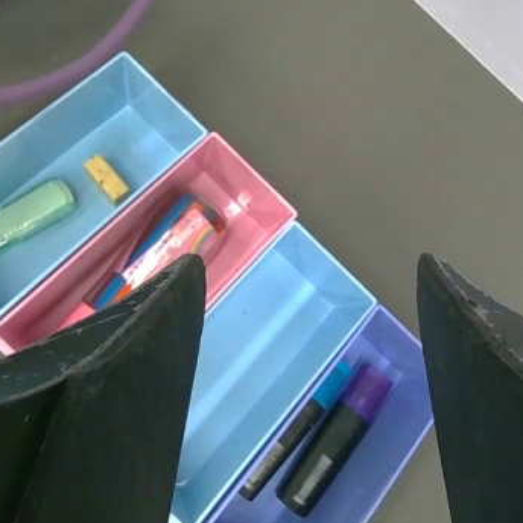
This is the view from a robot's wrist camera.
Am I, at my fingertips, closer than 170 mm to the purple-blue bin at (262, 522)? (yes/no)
No
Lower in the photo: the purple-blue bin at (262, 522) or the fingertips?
The purple-blue bin at (262, 522)
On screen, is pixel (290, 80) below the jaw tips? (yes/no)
No
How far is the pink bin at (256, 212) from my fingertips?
271 mm
